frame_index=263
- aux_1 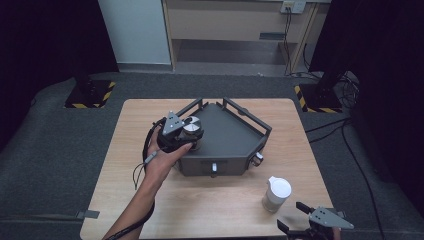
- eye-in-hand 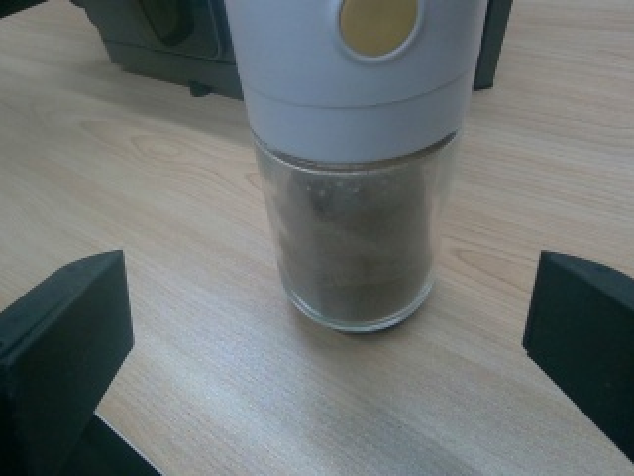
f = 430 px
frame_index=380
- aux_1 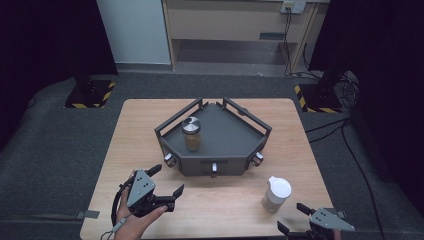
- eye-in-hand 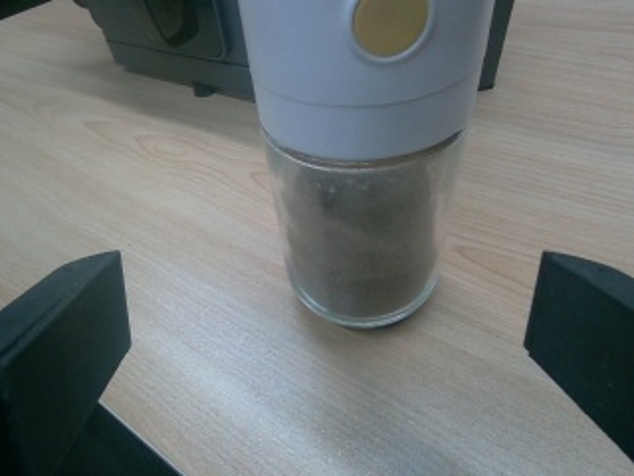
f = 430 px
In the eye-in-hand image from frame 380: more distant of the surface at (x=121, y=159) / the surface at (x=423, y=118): surface at (x=121, y=159)
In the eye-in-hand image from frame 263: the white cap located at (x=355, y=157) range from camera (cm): 9.9
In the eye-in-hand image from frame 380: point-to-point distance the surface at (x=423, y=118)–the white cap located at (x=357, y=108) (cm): 1.5
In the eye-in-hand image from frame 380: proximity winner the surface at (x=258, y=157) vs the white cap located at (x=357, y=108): white cap located at (x=357, y=108)
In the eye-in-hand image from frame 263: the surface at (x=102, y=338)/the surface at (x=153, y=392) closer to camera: surface at (x=102, y=338)
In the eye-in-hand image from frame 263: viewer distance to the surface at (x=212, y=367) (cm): 15.5
